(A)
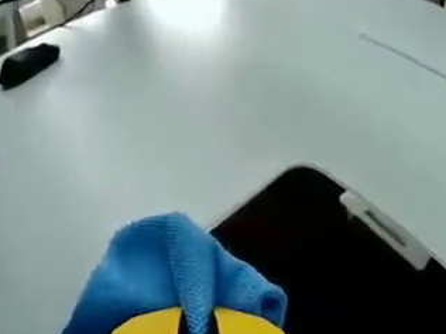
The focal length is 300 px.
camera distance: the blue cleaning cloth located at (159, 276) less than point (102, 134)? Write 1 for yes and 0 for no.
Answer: 1
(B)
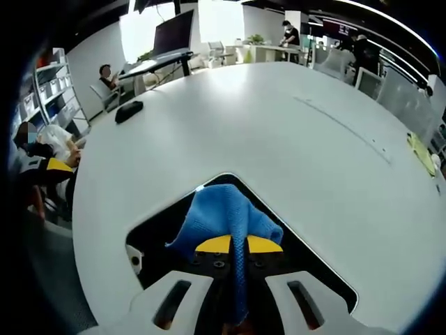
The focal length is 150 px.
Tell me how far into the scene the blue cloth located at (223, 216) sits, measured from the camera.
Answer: Approx. 12.2 cm.
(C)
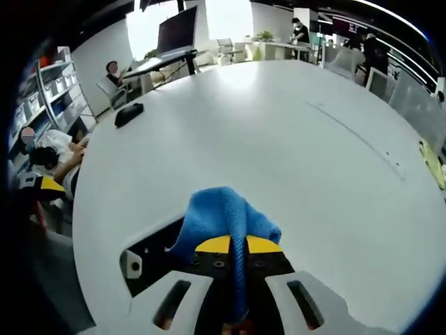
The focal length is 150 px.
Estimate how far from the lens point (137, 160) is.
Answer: Approx. 21.5 cm.
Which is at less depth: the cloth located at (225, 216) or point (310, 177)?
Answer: The cloth located at (225, 216).
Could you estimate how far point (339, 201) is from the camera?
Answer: Approx. 14.2 cm.
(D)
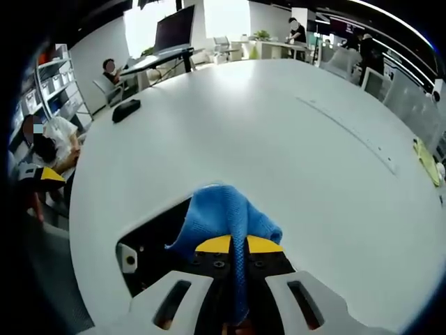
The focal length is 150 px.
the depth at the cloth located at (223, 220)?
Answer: Approx. 11.9 cm.
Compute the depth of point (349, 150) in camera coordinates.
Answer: Approx. 19.7 cm.
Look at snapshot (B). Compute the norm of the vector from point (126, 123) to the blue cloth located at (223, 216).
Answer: Approx. 37.4 cm.
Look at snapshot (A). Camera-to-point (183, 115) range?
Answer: Approx. 23.9 cm.
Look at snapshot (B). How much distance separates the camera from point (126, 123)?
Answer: Approx. 30.7 cm.
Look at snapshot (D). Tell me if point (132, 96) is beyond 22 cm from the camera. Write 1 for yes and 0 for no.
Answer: 1
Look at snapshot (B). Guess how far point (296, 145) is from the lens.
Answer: Approx. 21.1 cm.
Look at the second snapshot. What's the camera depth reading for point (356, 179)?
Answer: Approx. 16.3 cm.
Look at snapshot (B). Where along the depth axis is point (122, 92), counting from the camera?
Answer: Approx. 176.4 cm.
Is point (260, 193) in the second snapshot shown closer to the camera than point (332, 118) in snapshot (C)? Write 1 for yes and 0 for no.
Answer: 1
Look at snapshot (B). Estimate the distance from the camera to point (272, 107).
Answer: Approx. 29.0 cm.
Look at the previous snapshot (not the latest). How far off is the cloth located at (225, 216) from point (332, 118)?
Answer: Approx. 29.7 cm.
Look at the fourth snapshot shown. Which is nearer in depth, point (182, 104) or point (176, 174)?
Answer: Point (176, 174).
